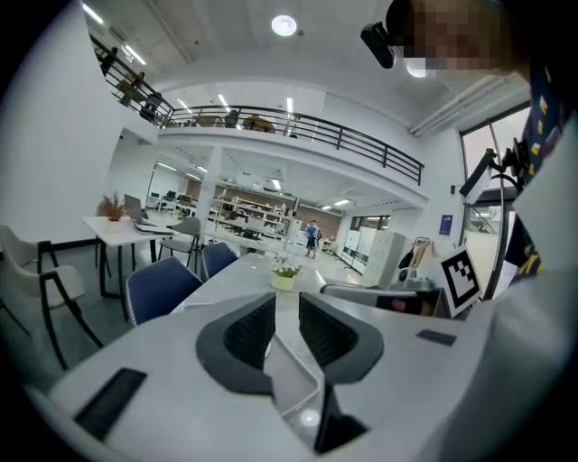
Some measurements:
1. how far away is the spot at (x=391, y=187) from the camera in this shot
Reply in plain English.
The depth is 2.68m.
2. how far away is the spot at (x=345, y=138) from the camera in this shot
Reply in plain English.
The depth is 2.84m.
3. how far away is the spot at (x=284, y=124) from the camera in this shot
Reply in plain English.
The depth is 2.83m.
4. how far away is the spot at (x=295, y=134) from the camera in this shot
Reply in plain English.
The depth is 2.93m.
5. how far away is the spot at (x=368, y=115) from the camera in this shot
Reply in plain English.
The depth is 2.88m.
